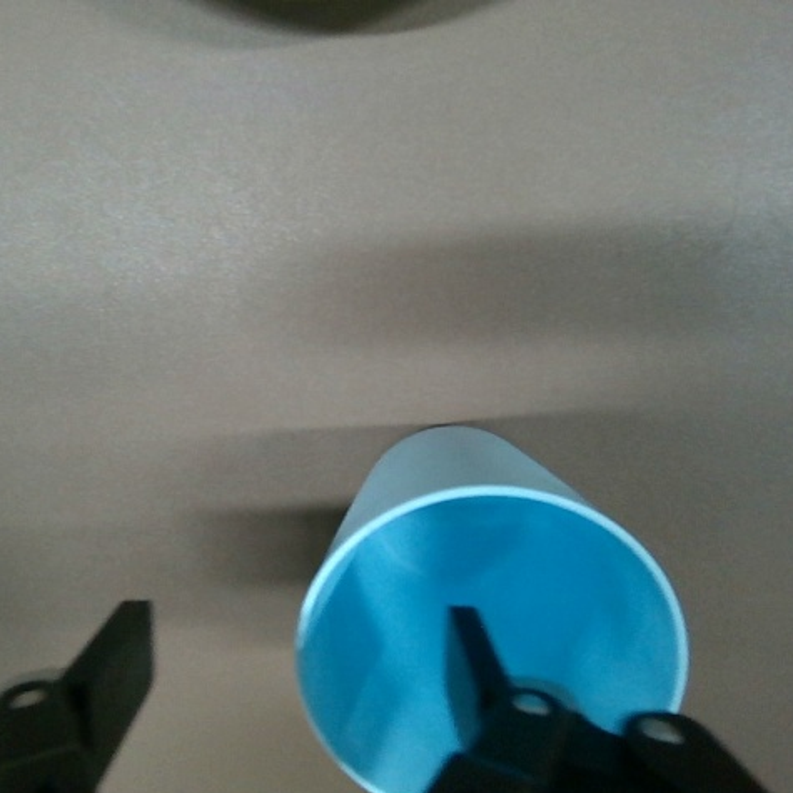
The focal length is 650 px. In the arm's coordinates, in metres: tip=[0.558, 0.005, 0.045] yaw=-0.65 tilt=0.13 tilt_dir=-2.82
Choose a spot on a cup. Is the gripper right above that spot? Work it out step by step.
Cup: pixel (535, 576)
Spot straight below the gripper: (319, 564)
Gap right in the picture: about 0.067 m
Gap up in the picture: about 0.003 m
Picture right, in the arm's axes = (cos(yaw), sin(yaw)) = (cos(-0.65), sin(-0.65)) = (0.796, -0.605)
Picture up, in the arm's axes = (-sin(yaw), cos(yaw)) = (0.605, 0.796)
Move = gap right * picture right + gap up * picture up = 0.067 * (0.796, -0.605) + 0.003 * (0.605, 0.796) = (0.055, -0.038) m
Target = tip + move = (0.558, 0.005) + (0.055, -0.038) = (0.613, -0.033) m
Distance to move = sqrt(0.055^2 + (-0.038)^2) = 0.067 m
Lined up (within 0.02 m)? 0.067 >= 0.02, so no
